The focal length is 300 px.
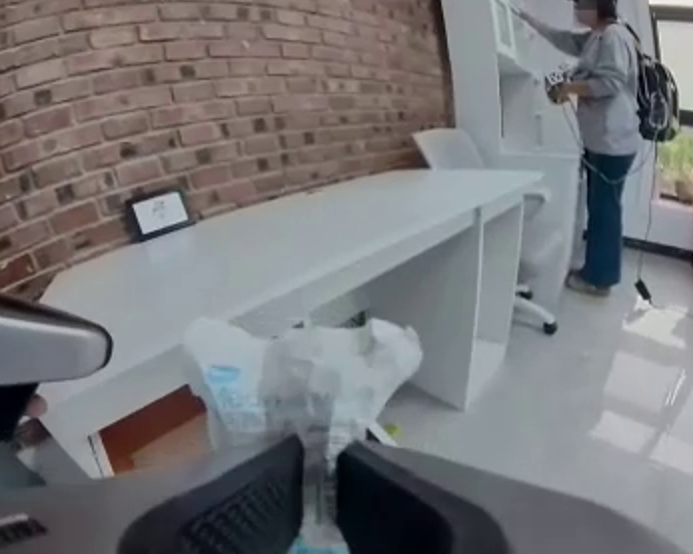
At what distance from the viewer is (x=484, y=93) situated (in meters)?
1.291

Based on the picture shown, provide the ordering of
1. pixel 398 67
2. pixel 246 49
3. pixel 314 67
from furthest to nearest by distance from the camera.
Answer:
1. pixel 398 67
2. pixel 314 67
3. pixel 246 49

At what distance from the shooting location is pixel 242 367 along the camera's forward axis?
0.106m

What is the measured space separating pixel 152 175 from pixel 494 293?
3.802 ft

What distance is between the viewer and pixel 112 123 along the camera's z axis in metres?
0.565

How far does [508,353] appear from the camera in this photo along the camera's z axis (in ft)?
3.929

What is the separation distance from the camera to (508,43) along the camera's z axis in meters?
1.253

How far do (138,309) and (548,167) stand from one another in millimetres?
1605

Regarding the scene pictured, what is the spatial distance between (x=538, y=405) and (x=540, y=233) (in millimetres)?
725

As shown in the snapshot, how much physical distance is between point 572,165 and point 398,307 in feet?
3.491

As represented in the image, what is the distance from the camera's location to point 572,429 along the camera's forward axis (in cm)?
82.0

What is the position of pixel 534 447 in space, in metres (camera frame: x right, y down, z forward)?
(0.605, 0.529, 0.798)

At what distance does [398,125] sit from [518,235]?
2.343 feet

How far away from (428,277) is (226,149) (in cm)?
68.5

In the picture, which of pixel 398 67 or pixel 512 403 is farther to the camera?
pixel 398 67

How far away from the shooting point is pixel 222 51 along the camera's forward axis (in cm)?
70.1

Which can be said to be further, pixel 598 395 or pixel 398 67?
pixel 398 67

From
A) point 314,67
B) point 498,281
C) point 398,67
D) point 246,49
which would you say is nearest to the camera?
point 246,49

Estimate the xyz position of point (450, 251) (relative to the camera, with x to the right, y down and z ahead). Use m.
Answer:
(0.275, -0.070, 0.781)

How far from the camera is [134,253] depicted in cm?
56.6

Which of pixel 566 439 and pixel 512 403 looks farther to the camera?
pixel 512 403

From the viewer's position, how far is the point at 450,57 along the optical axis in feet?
4.306

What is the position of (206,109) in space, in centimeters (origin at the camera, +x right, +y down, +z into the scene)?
(-37.4, -46.3, 71.7)
